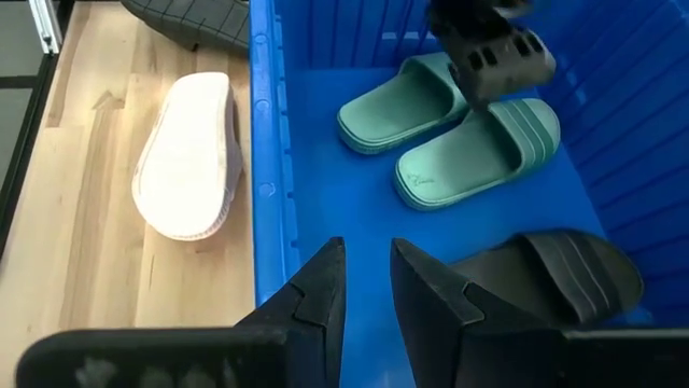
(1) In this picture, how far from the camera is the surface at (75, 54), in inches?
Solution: Looks like 19.4 in.
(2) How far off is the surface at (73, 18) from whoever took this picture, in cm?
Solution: About 52.2 cm.
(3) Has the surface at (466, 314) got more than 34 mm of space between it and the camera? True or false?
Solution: True.
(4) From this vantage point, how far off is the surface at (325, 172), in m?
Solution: 0.443 m from the camera.
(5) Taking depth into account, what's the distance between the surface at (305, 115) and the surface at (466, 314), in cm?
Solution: It comes to 43.6 cm.
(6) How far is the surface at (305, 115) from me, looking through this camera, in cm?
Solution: About 47.4 cm from the camera.
